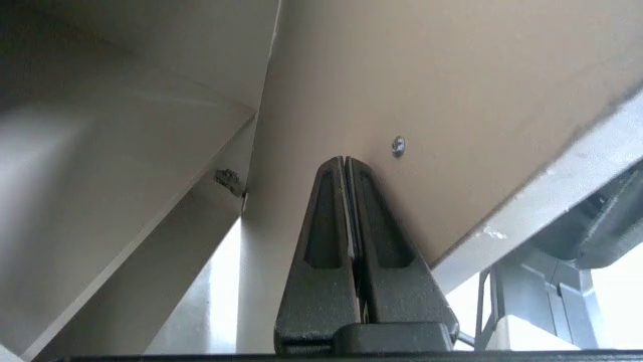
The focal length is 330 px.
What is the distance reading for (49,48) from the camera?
46.3cm

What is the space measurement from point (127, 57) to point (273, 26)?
0.817 feet

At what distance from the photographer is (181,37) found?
479mm

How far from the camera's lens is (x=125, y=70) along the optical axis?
0.488 m

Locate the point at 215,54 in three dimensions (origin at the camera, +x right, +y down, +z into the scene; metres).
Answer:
(-0.156, -0.193, 0.487)

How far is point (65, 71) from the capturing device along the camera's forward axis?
17.59 inches

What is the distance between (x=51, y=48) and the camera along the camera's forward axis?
1.524 feet

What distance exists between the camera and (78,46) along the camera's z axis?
0.486m

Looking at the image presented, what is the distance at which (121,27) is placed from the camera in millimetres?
491

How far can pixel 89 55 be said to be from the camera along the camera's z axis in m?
0.482

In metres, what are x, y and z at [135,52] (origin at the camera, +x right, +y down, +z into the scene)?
(-0.294, -0.209, 0.516)

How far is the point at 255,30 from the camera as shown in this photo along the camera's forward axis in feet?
1.470

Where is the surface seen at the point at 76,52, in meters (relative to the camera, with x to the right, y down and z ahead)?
(-0.356, -0.193, 0.475)

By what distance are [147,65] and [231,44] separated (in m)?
0.151
